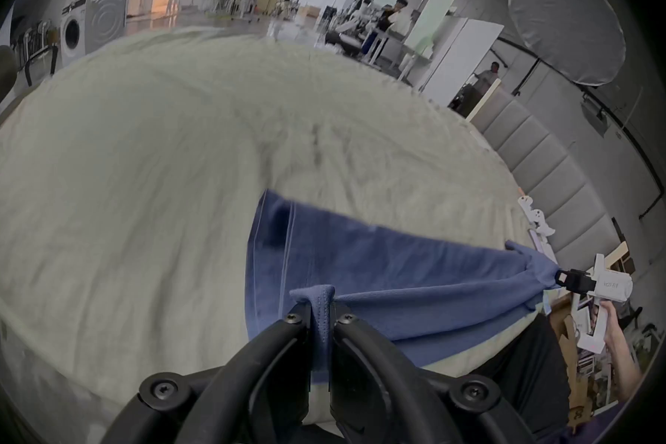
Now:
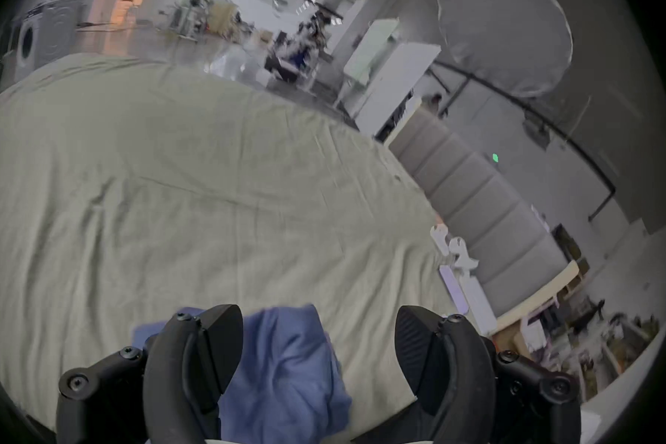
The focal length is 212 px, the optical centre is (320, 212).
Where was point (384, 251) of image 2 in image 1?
[499, 209]
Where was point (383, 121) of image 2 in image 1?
[452, 95]
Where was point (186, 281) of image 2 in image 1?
[418, 211]
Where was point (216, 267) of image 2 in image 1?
[430, 203]
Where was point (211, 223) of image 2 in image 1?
[409, 169]
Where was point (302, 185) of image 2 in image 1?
[440, 148]
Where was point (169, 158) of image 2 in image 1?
[344, 112]
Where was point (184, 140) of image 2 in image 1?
[343, 99]
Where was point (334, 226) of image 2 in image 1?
[470, 184]
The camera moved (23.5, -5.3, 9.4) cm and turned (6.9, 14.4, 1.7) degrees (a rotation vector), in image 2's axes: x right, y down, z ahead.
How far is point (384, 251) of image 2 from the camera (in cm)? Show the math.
In image 1: (499, 209)
Lens distortion: too large to triangulate
Depth ≈ 49.3 cm
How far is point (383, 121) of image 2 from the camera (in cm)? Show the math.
In image 1: (452, 95)
Lens distortion: too large to triangulate
Depth ≈ 267.6 cm
